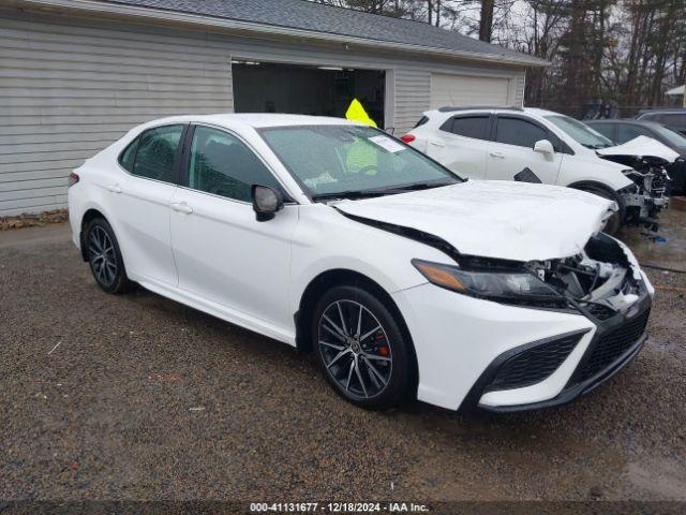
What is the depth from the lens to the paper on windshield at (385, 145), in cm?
421.5
